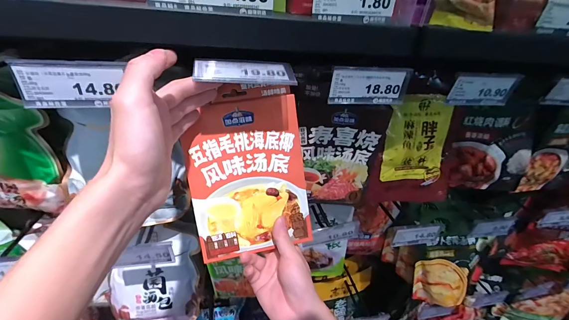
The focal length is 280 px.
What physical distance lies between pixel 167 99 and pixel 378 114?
0.295 meters

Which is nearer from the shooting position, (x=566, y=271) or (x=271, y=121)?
(x=271, y=121)

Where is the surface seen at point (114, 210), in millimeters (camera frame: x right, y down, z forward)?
(-113, 33, 186)

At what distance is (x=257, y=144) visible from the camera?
0.338 metres

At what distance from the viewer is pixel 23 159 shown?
369mm

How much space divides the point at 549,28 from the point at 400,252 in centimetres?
58.1

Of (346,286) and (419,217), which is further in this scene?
(346,286)

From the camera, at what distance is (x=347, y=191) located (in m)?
0.487

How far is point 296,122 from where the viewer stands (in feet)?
1.127

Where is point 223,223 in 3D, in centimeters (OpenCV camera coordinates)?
(-7.5, 7.8, 34.4)

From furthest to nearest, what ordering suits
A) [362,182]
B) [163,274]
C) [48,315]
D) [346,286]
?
[346,286] > [163,274] > [362,182] > [48,315]

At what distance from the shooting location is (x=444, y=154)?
549 mm

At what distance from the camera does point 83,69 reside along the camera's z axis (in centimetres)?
26.7

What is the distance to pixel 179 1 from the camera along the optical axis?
0.260 meters

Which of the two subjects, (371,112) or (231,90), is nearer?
(231,90)

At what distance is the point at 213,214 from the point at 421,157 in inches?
15.66

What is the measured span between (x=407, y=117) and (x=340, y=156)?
151 millimetres

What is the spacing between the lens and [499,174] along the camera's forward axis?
1.939 ft

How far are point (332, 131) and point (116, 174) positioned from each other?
0.302m

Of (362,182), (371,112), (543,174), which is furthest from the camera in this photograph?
(543,174)

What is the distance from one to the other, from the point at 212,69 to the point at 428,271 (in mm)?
700

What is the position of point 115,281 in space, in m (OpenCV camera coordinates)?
(-0.313, 0.225, 0.518)

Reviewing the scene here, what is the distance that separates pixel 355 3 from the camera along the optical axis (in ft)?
0.959
